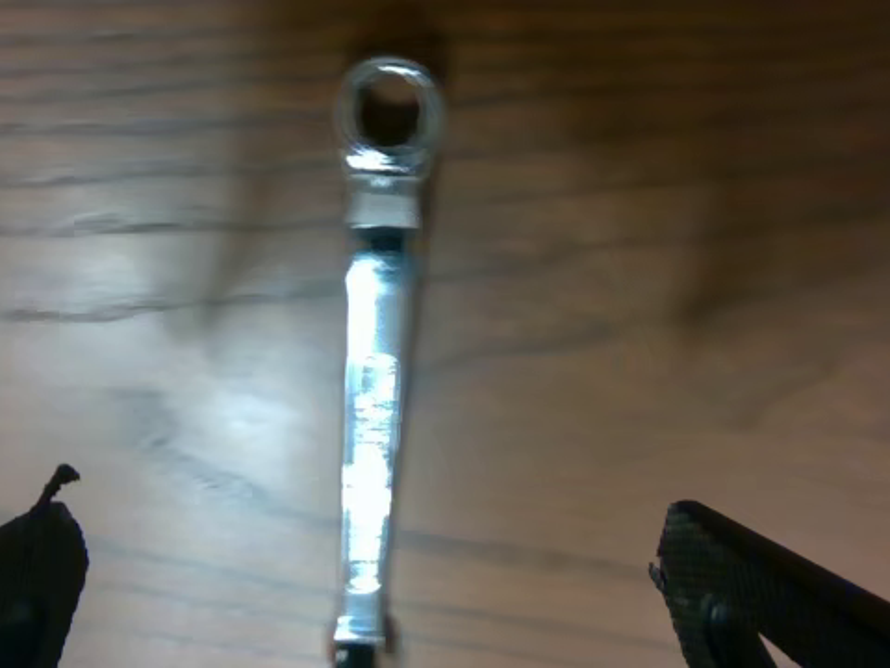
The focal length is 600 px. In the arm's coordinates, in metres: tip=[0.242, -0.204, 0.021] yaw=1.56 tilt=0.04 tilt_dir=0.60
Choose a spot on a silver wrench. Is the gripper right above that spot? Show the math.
Silver wrench: at (384, 167)
Where the gripper would land: (362, 443)
Offset right in the picture ≈ 0.003 m
Offset up in the picture ≈ 0.054 m
Picture right, in the arm's axes = (cos(yaw), sin(yaw)) = (cos(1.56), sin(1.56)) = (0.011, 1.000)
Picture up, in the arm's axes = (-sin(yaw), cos(yaw)) = (-1.000, 0.011)
Move = offset right × picture right + offset up × picture up = 0.003 × (0.011, 1.000) + 0.054 × (-1.000, 0.011) = (-0.054, 0.004) m
New position = tip + move = (0.242, -0.204) + (-0.054, 0.004) = (0.188, -0.200) m
Distance to move = √((-0.054)² + 0.004²) = 0.054 m
Lined up (within 0.02 m)? 0.054 ≥ 0.02, so no
